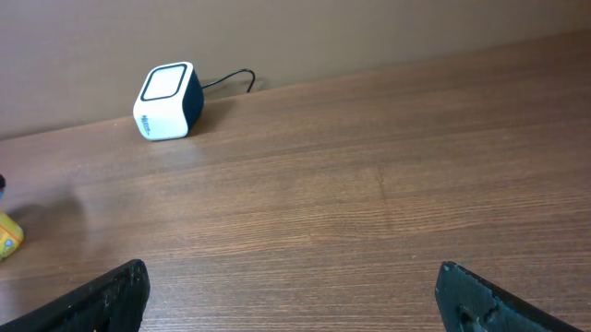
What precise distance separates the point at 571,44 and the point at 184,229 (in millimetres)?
650

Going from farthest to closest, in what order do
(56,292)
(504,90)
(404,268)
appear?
1. (504,90)
2. (56,292)
3. (404,268)

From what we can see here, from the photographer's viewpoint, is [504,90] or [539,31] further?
[539,31]

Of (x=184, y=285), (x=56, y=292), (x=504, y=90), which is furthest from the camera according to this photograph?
(x=504, y=90)

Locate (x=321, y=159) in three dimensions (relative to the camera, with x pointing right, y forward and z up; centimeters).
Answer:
(3.6, 37.3, 0.7)

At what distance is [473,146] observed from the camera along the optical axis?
33.6 centimetres

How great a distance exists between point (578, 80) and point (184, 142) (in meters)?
0.569

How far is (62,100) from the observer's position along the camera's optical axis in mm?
627

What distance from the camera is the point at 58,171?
0.486 m

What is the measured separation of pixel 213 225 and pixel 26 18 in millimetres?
552

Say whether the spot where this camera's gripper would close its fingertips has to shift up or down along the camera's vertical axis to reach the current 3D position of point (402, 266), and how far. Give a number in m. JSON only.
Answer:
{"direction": "down", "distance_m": 0.047}

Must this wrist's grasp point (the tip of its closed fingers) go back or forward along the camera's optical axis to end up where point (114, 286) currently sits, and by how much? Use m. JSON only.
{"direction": "back", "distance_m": 0.018}

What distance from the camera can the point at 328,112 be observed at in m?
0.462

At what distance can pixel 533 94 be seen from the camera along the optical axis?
1.293 feet

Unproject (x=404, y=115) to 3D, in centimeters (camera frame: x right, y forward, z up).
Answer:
(15.6, 41.5, 6.9)

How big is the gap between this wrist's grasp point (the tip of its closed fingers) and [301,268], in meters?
0.169

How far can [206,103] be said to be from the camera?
590mm

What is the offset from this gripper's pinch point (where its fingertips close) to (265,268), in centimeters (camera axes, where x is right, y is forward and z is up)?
(-2.4, 16.7, -5.6)

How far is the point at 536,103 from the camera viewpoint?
14.80 inches

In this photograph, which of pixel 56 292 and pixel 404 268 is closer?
pixel 404 268

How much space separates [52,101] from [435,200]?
751 mm

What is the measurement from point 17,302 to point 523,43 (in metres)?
0.793

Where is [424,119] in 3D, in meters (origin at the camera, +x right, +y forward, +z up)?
(0.175, 0.397, 0.061)

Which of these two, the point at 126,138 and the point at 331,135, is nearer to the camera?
the point at 331,135

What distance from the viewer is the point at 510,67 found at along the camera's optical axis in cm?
46.2

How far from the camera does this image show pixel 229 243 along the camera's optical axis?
293 mm

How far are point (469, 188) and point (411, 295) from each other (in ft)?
0.430
